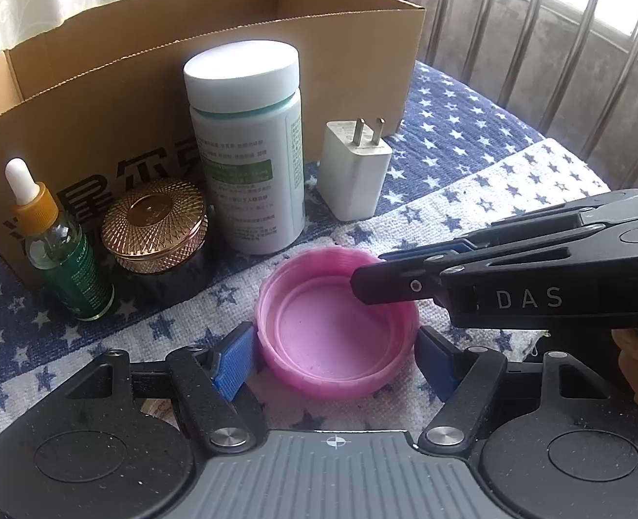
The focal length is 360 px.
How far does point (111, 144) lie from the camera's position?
0.148 meters

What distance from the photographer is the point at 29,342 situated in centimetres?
14.8

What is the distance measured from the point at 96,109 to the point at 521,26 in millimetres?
1022

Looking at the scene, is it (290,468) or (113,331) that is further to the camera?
(113,331)

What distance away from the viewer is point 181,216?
0.512 feet

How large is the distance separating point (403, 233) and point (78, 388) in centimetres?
17.9

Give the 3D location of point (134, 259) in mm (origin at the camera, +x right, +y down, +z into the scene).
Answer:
(-81, 1, 146)

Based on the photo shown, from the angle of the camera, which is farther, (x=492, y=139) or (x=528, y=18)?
(x=528, y=18)

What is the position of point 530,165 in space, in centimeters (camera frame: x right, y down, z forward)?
(17.8, -7.8, 26.4)

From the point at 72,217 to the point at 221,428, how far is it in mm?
133

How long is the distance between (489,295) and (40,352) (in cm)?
20.8

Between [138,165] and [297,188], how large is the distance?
8.3cm

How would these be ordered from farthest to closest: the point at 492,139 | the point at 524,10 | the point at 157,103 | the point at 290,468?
the point at 524,10 → the point at 492,139 → the point at 157,103 → the point at 290,468

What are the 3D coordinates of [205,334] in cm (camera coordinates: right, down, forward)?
(-5.4, 3.5, 16.4)

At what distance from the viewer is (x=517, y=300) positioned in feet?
0.318

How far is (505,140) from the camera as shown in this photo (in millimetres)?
288

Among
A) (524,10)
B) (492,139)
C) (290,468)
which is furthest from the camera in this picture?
(524,10)

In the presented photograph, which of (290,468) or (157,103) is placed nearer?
(290,468)

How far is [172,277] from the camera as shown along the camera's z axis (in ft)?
0.525

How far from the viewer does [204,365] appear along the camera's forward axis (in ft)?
0.325

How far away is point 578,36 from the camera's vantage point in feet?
1.982

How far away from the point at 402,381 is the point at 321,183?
12.5cm

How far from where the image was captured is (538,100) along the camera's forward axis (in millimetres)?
796
